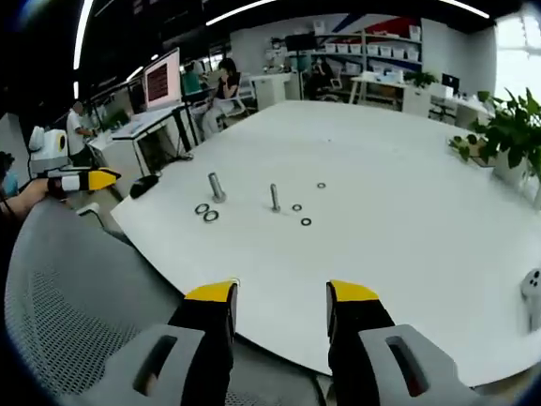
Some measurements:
The depth at point [275, 175] is 1.6 feet.
The depth of point [383, 88] is 11.1 feet.
Looking through the camera, point [258, 108] is about 11.7 feet away.
When point [341, 252] and point [260, 320] are compared by distance to the camera, the closer is point [260, 320].
Point [163, 130] is at a depth of 6.6 feet.
The depth at point [244, 78] is 10.8 feet.
